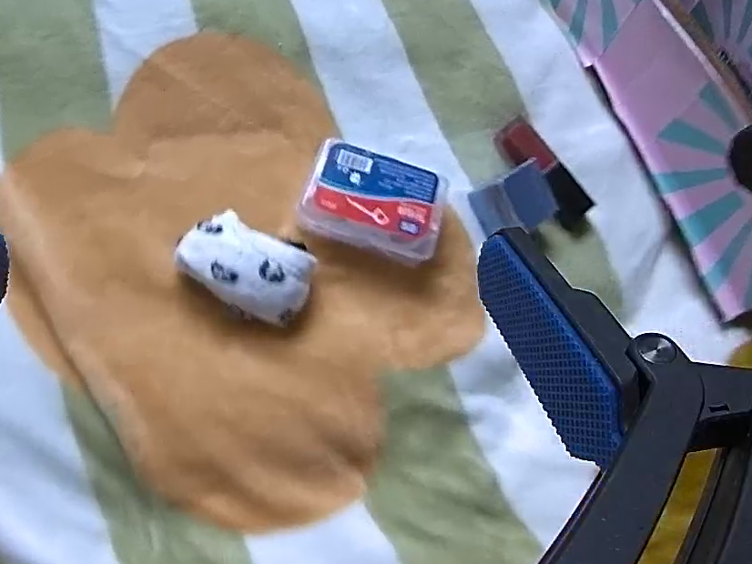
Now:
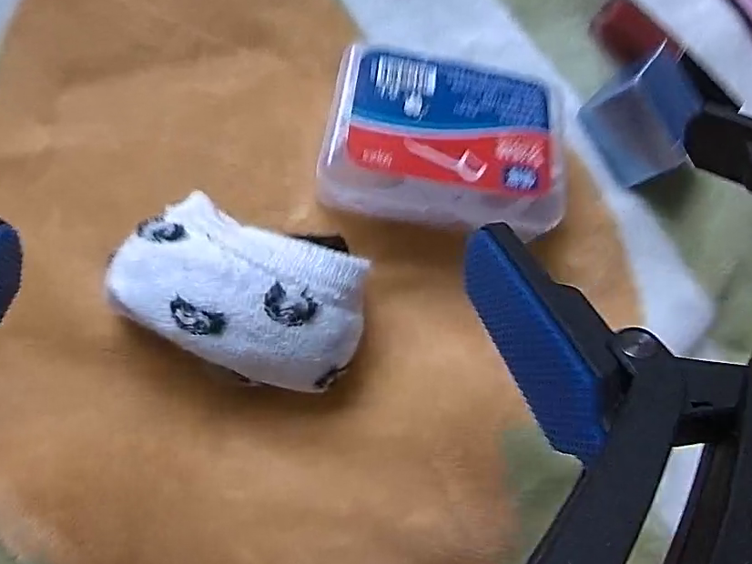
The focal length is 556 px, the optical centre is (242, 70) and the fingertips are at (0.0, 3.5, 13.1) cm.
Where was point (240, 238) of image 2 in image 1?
[250, 236]
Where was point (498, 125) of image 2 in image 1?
[401, 196]
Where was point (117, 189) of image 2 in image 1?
[183, 203]
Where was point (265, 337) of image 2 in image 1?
[256, 287]
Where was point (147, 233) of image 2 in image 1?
[203, 227]
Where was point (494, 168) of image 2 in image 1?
[394, 220]
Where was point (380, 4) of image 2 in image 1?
[352, 110]
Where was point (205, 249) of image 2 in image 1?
[231, 239]
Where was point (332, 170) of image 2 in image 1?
[305, 208]
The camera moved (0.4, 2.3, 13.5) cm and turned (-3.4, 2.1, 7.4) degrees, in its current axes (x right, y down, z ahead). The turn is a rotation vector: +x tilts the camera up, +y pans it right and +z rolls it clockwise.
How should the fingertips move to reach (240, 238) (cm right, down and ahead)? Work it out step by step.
In image 1: (250, 236)
Lens distortion: too large to triangulate
Estimated depth ≈ 13.8 cm
Right of the camera = (x - centre x) × depth / focal length = (240 - 242) × 13.8 / 556 = 0.0 cm
Down from the camera = (y - centre y) × depth / focal length = (238 - 70) × 13.8 / 556 = 4.2 cm
From the fingertips = (right, down, depth) - fingertips = (0.0, 4.2, 13.8) - (0.0, 3.5, 13.1) = (0.0, 0.7, 0.7) cm
Between the fingers? maybe
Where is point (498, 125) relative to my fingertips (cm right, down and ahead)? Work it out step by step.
In image 1: (401, 196)
Lens distortion: significant, but it mostly cancels in the depth
With the camera's turn undone = (401, 196) rotated by (3.4, -2.1, -7.4) degrees = (390, 141)
Disparity in x = 390 - 498 = -108 px
Pixels from centre = 390 - 242 = 148 px
Depth = (focal length × move right - pixels from centre × move ahead) / disparity = (556 × 0.4 - 148 × 13.5) / (-108) = (222.4 - 1998) / (-108) = -1775.6 / (-108) = 16.4 cm
Right of the camera ≈ 8.2 cm
Down from the camera ≈ 1.8 cm
From the fingertips = (right, down, depth) - fingertips = (8.2, 1.8, 16.4) - (0.0, 3.5, 13.1) = (8.2, -1.7, 3.3) cm
Between the fingers? no
